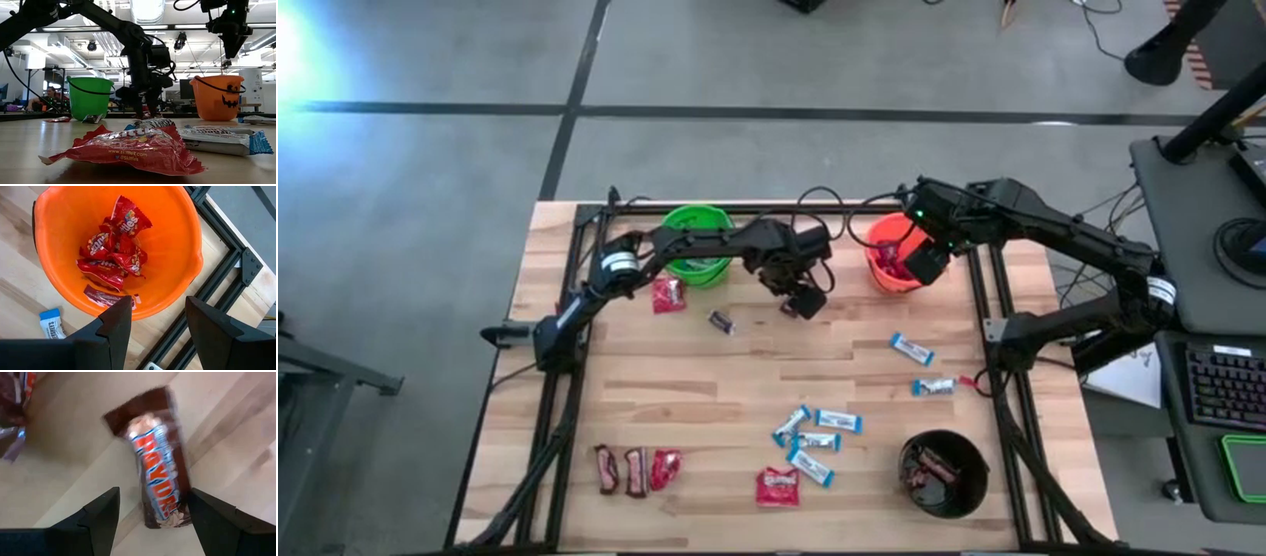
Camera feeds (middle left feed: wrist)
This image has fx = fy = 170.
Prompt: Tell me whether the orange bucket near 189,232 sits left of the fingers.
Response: no

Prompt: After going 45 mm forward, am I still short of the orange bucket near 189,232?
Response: yes

